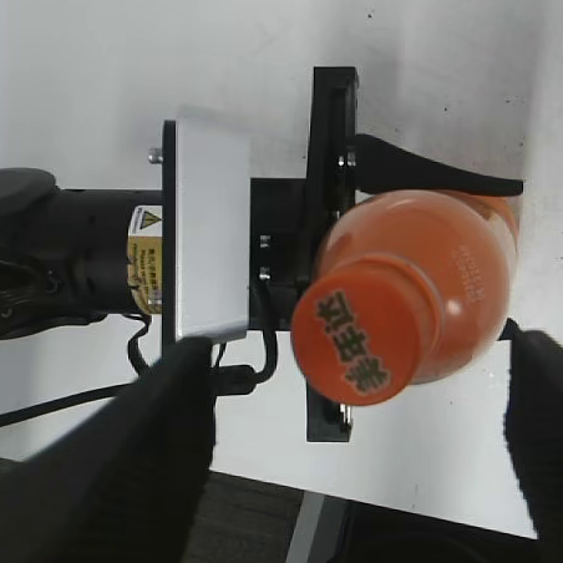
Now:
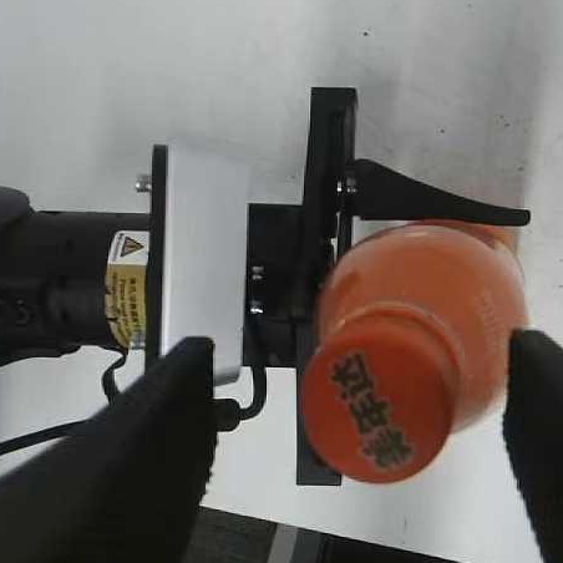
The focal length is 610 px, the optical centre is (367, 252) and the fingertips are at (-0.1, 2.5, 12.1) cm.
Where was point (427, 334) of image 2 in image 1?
[405, 279]
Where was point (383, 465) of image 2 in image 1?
[363, 389]
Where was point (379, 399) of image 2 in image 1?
[358, 331]
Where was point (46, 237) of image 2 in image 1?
[72, 213]
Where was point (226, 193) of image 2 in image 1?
[229, 163]
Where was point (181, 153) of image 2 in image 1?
[188, 126]
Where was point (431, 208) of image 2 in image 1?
[428, 179]
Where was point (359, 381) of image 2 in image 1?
[340, 316]
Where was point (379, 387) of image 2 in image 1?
[358, 322]
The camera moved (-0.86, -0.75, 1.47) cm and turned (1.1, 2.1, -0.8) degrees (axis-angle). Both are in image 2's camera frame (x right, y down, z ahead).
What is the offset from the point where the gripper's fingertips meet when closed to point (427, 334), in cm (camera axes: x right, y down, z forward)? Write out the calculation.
In image 1: (405, 279)
Lens distortion: small
Corrected for the turn = (405, 279) rotated by (-1.1, -2.1, 0.8) degrees = (382, 291)
Parallax in x = 382 - 427 = -45 px
Pixels from centre = 382 - 367 = 15 px
Depth = (focal length * move right - pixels from centre * move ahead) / parallax = (610 * (-0.86) - 15 * 1.47) / (-45) = (-524.6 - 22.05) / (-45) = -546.65 / (-45) = 12.1 cm
Right of the camera = (x - centre x) * depth / focal length = (427 - 367) * 12.1 / 610 = 1.2 cm
Down from the camera = (y - centre y) * depth / focal length = (334 - 252) * 12.1 / 610 = 1.6 cm
Offset = (right, down, depth) - fingertips = (1.2, 1.6, 12.1) - (-0.1, 2.5, 12.1) = (1.3, -0.9, 0.0) cm
Is that point where the fingertips would close? yes
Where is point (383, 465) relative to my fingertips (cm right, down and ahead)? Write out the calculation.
In image 1: (363, 389)
Lens distortion: small
Corrected for the turn = (363, 389) rotated by (-1.1, -2.1, 0.8) degrees = (339, 401)
Parallax in y = 401 - 465 = -64 px
Pixels from centre = 401 - 252 = 149 px
Depth = (focal length * move down - pixels from centre * move ahead) / parallax = (610 * (-0.75) - 149 * 1.47) / (-64) = (-457.5 - 219.03) / (-64) = -676.53 / (-64) = 10.6 cm
Right of the camera = (x - centre x) * depth / focal length = (383 - 367) * 10.6 / 610 = 0.3 cm
Down from the camera = (y - centre y) * depth / focal length = (465 - 252) * 10.6 / 610 = 3.7 cm
Offset = (right, down, depth) - fingertips = (0.3, 3.7, 10.6) - (-0.1, 2.5, 12.1) = (0.4, 1.2, -1.5) cm
Is that point where the fingertips would close? yes
